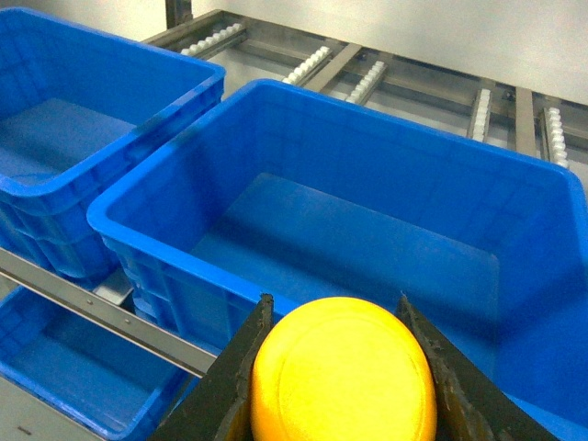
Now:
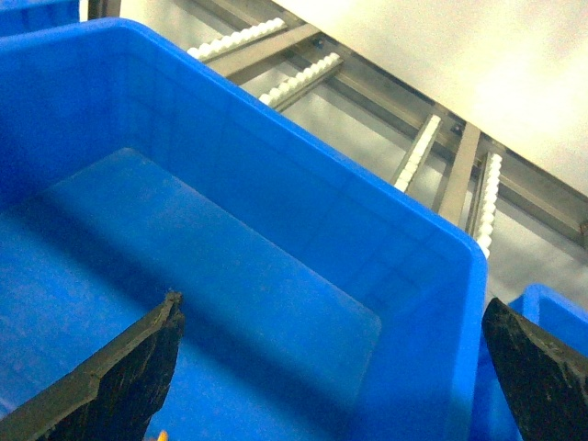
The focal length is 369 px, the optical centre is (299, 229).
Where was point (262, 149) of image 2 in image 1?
[377, 143]
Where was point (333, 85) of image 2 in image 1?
[384, 89]
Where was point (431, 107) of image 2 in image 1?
[478, 82]
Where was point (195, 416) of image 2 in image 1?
hidden
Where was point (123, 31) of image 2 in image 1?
[262, 88]
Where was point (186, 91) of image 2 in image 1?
[313, 117]
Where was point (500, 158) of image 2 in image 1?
[557, 110]
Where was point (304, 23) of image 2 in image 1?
[346, 43]
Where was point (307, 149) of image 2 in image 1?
[415, 133]
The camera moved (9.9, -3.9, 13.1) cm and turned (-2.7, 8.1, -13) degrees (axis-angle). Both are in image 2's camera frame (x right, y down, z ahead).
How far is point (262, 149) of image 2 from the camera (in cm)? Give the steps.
Match in image 1: (377, 143)
Lens distortion: small
With the camera's turn undone = (377, 143) rotated by (2.7, -8.1, 13) degrees = (344, 141)
Parallax in x = 344 - 262 = 82 px
Pixels from centre = 344 - 299 = 45 px
Depth = (focal length * move right - pixels from centre * move ahead) / parallax = (369 * 9.9 - 45 * 13.1) / 82 = (3653.1 - 589.5) / 82 = 3063.6 / 82 = 37.4 cm
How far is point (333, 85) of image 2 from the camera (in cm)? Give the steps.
Match in image 1: (384, 89)
Lens distortion: small
With the camera's turn undone = (384, 89) rotated by (2.7, -8.1, 13) degrees = (363, 90)
Parallax in x = 363 - 333 = 30 px
Pixels from centre = 363 - 299 = 64 px
Depth = (focal length * move right - pixels from centre * move ahead) / parallax = (369 * 9.9 - 64 * 13.1) / 30 = (3653.1 - 838.4) / 30 = 2814.7 / 30 = 93.8 cm
